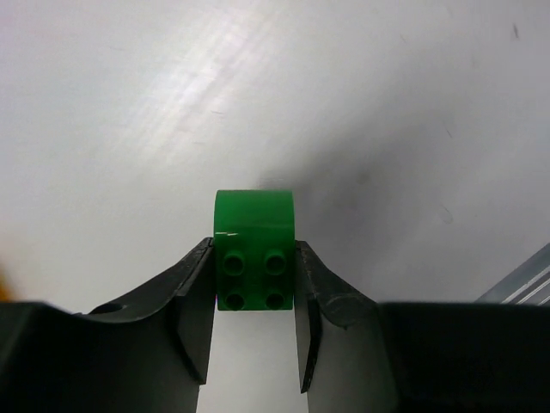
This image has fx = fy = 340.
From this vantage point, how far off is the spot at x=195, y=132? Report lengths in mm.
~183mm

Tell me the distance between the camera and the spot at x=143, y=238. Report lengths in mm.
~202mm

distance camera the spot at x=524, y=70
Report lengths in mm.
~169mm

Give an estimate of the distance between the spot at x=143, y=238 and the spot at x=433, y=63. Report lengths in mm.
~186mm

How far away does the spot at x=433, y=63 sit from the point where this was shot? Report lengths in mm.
~170mm

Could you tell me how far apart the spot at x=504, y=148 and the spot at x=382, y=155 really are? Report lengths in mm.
~65mm

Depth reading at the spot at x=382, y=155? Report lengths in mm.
~184mm

